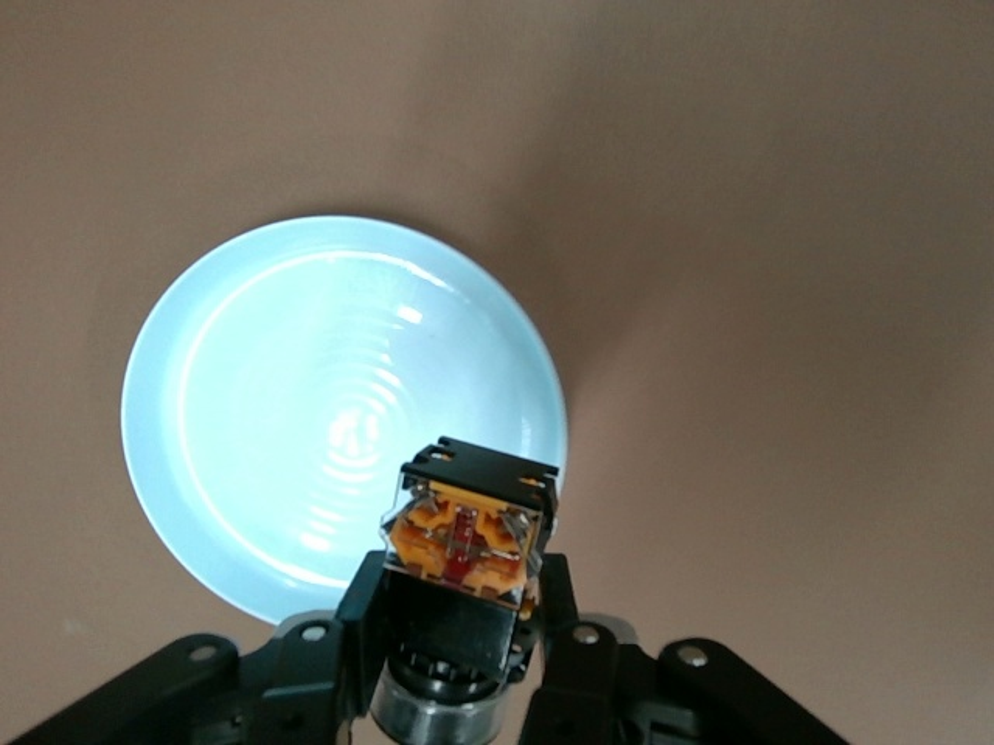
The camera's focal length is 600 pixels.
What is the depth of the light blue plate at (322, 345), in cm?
25.9
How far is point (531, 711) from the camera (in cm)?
8.8
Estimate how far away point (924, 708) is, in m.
0.32
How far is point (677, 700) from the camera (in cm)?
10.3
